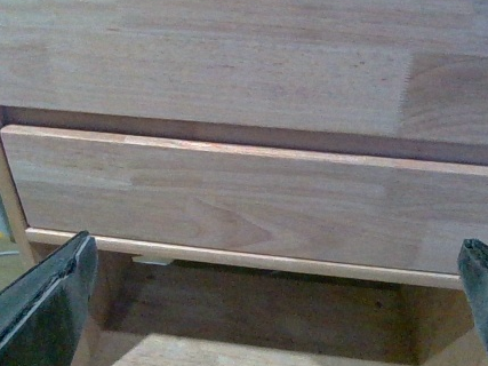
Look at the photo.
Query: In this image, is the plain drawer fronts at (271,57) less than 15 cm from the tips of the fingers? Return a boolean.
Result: False
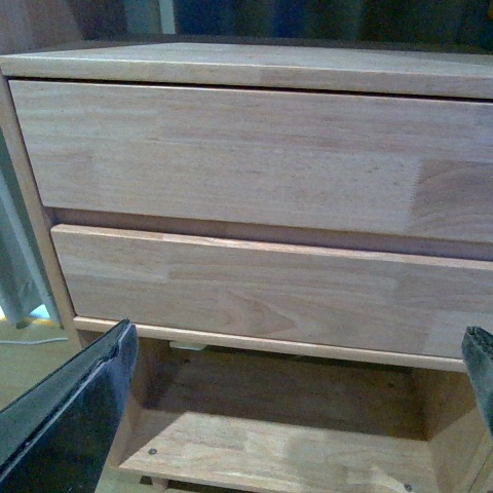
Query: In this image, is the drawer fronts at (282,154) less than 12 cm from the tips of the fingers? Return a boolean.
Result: False
